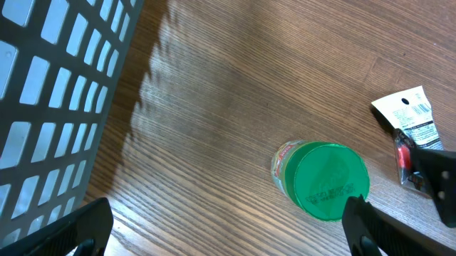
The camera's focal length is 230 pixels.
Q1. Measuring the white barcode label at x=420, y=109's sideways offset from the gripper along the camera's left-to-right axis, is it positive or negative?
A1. positive

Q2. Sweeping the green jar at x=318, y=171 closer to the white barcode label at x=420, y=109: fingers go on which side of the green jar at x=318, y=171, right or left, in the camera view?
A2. left

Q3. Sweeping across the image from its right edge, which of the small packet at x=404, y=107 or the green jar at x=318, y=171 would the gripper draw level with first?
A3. the small packet

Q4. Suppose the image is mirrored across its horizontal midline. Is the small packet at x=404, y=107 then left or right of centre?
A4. right

